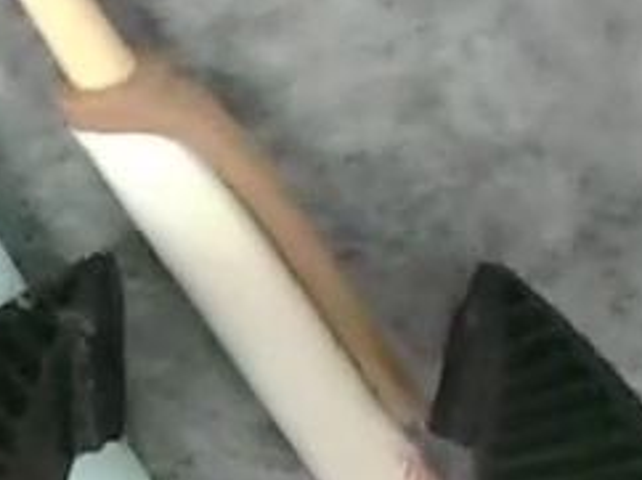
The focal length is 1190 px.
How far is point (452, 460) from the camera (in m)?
0.136
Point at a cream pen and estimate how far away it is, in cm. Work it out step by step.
Pixel: (210, 224)
Opposite edges: (212, 330), (327, 250)
Span in the image = √((327 − 212)² + (330 − 250)²) = 140 px
Actual span ≈ 1.4 cm
Depth = focal length × actual span ÷ span in the image = 1190 × 1.4 ÷ 140 = 11.9 cm
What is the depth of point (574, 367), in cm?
10.9
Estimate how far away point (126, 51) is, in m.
0.113
